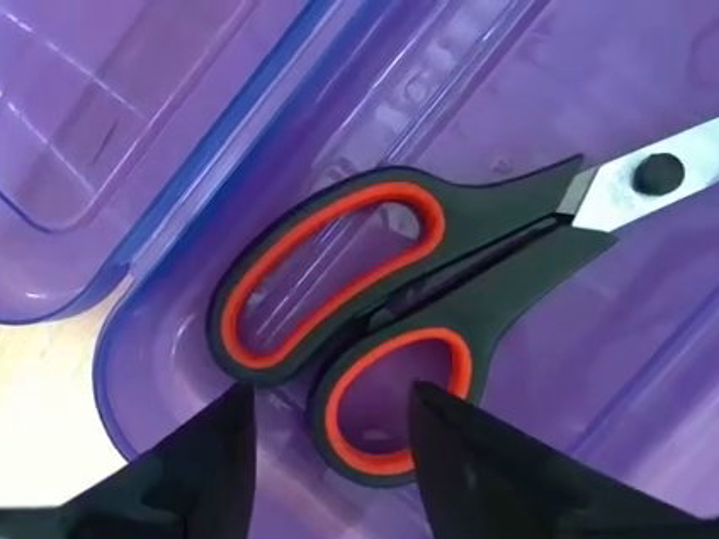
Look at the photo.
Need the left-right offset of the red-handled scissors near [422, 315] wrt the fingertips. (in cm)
Right by 2.0 cm

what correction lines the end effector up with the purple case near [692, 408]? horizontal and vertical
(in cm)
Right by 9.0 cm / down by 1.3 cm

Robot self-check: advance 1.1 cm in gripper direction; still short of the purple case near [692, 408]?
Yes

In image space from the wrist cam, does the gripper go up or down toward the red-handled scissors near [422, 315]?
Up

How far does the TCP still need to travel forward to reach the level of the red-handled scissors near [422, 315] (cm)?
2.0 cm

